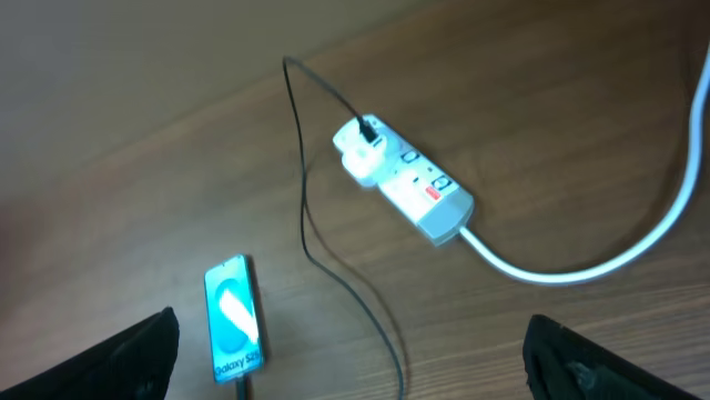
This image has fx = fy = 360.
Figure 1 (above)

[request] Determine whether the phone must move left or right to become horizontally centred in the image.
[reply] Right
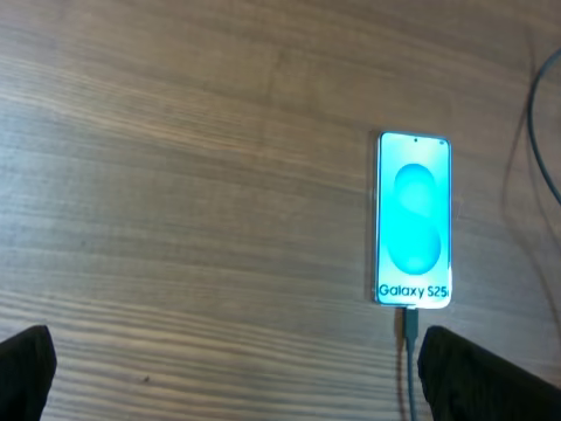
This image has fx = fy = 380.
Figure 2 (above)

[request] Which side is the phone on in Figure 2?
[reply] Right
